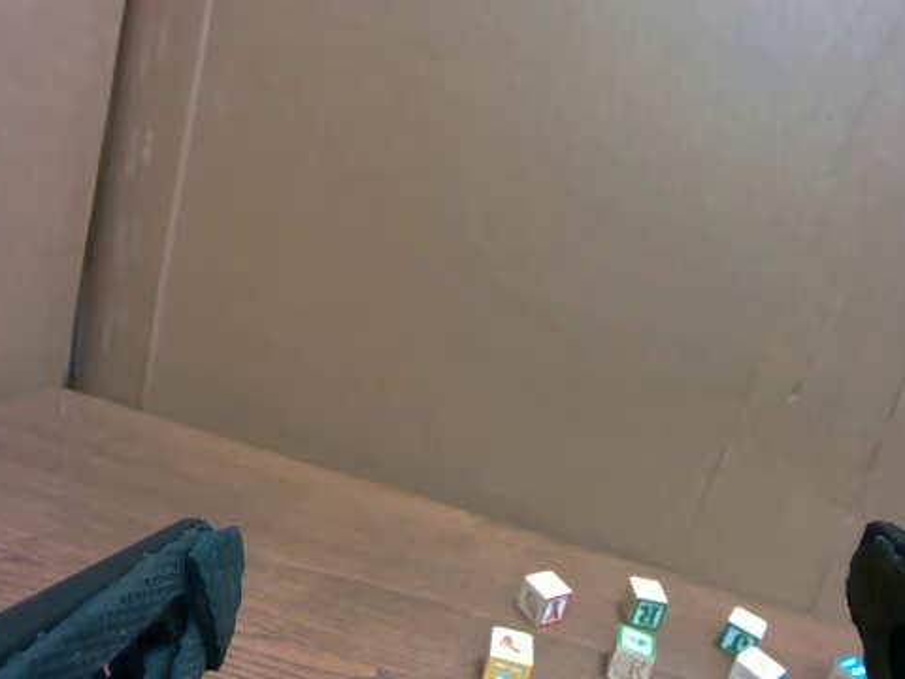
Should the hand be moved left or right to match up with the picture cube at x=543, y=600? Confirmed: right.
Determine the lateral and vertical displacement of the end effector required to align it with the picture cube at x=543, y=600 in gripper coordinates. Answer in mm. Move the gripper 17 millimetres right and 344 millimetres down.
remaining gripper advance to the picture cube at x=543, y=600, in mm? Around 288 millimetres to go.
